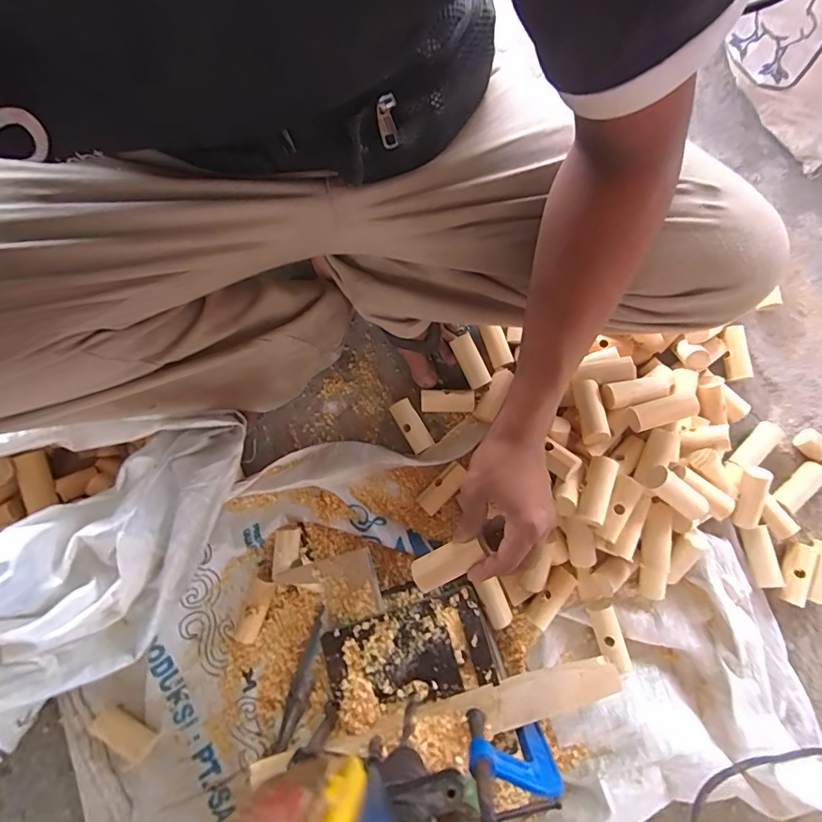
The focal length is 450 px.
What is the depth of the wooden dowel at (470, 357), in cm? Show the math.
Opposite edges: (454, 336), (481, 388)
True size: about 8.0 cm
Size in pixels = sqrt((481 - 454)^2 + (388 - 336)^2) = 59 px
Distance = focal length * true size / size in pixels = 450 * 8.0 / 59 = 61.0 cm
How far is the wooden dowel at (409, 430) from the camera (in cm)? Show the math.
Opposite edges: (397, 401), (425, 450)
True size: about 7.7 cm
Size in pixels = sqrt((425 - 397)^2 + (450 - 401)^2) = 56 px
Distance = focal length * true size / size in pixels = 450 * 7.7 / 56 = 61.9 cm
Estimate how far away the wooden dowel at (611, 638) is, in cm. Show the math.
Opposite edges: (598, 601), (624, 675)
True size: about 9.6 cm
Size in pixels = sqrt((624 - 598)^2 + (675 - 601)^2) = 78 px
Distance = focal length * true size / size in pixels = 450 * 9.6 / 78 = 55.4 cm
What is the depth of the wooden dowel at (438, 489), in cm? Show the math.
Opposite edges: (464, 466), (422, 509)
True size: about 8.0 cm
Size in pixels = sqrt((464 - 422)^2 + (509 - 466)^2) = 60 px
Distance = focal length * true size / size in pixels = 450 * 8.0 / 60 = 60.0 cm
